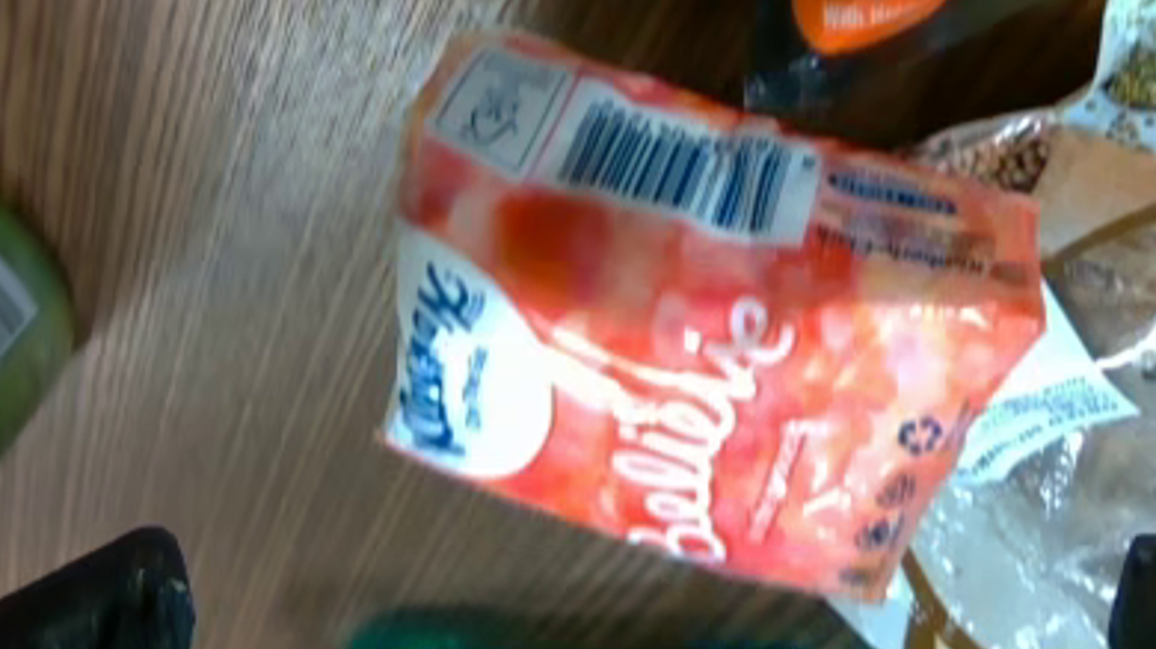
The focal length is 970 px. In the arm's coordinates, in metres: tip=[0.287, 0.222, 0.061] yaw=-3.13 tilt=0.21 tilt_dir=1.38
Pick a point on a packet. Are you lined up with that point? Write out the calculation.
Packet: pixel (724, 303)
Going straight down, the gripper lands at: (657, 452)
Offset right in the image ≈ 0.006 m
Offset up in the image ≈ 0.018 m
Image right, in the arm's axes = (cos(yaw), sin(yaw)) = (cos(-3.13), sin(-3.13)) = (-1.000, -0.012)
Image up, in the arm's axes = (-sin(yaw), cos(yaw)) = (0.012, -1.000)
Move = offset right × image right + offset up × image up = 0.006 × (-1.000, -0.012) + 0.018 × (0.012, -1.000) = (-0.006, -0.018) m
Goal = tip + move = (0.287, 0.222) + (-0.006, -0.018) = (0.281, 0.204) m
Length of the move = √((-0.006)² + (-0.018)²) = 0.019 m
Lined up (within 0.02 m)? 0.019 < 0.02, so yes
